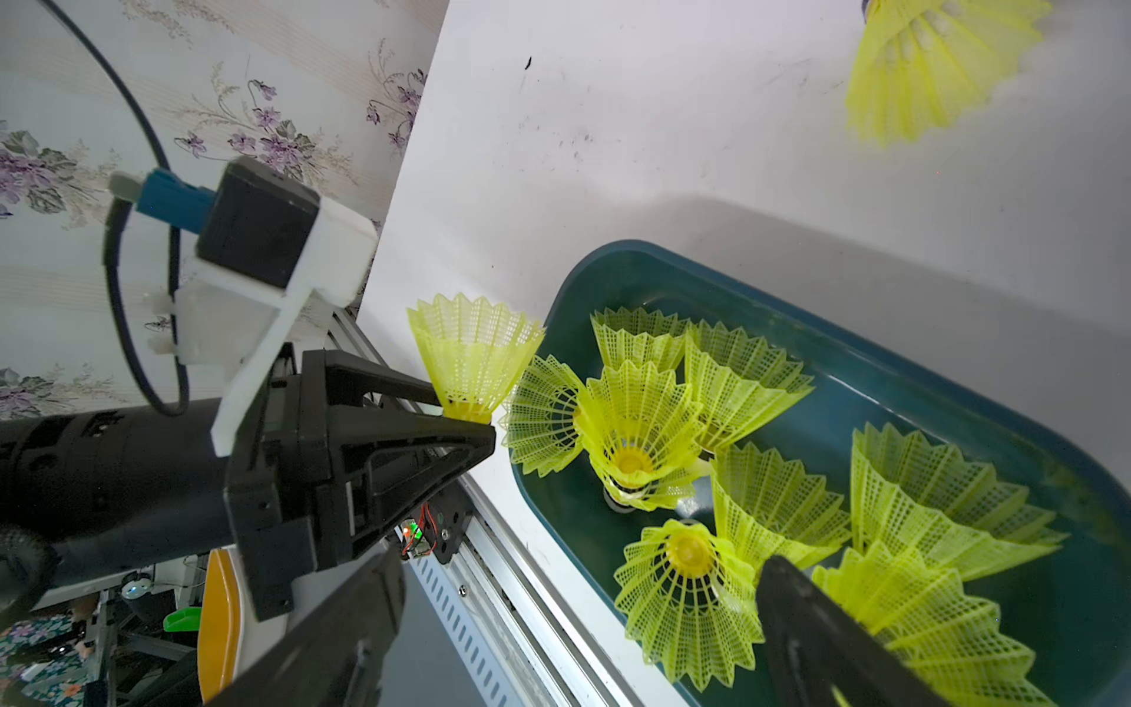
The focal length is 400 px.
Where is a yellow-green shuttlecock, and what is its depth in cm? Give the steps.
Position in the image: (477, 342)
Edge pixels: (409, 317), (514, 383)
Size in pixels = √((514 − 409)² + (383 − 317)²) = 124 px
Actual size ≈ 5.9 cm
Depth = focal length × actual size / size in pixels = 400 × 5.9 / 124 = 19.0 cm
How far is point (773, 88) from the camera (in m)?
0.233
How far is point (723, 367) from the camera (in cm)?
18.5
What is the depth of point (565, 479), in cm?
25.8
